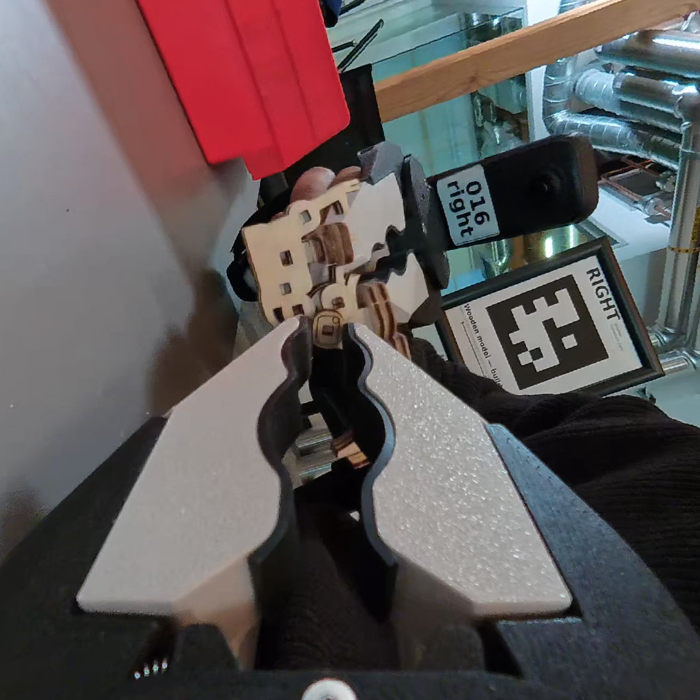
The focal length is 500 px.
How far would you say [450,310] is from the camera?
0.860 metres

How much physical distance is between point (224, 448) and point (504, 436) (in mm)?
52

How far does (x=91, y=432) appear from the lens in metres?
0.137

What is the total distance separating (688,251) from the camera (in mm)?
2826

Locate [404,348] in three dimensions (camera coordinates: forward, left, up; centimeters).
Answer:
(16.5, -1.8, 0.0)

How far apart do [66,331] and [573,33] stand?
3.191 meters

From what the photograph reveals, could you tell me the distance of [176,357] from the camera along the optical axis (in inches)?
8.21

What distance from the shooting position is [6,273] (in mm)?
125

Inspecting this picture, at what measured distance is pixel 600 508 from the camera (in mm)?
324

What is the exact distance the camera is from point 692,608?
260mm

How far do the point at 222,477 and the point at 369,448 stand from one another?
0.118ft

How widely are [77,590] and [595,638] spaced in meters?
0.067

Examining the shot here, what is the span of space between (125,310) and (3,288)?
0.055 metres

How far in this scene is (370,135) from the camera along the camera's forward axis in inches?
100.98

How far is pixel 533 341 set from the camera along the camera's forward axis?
33.11 inches

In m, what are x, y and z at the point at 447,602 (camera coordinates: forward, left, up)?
(0.064, -0.013, -0.034)

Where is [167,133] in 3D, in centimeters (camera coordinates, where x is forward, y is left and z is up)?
(28.8, 10.5, 12.3)
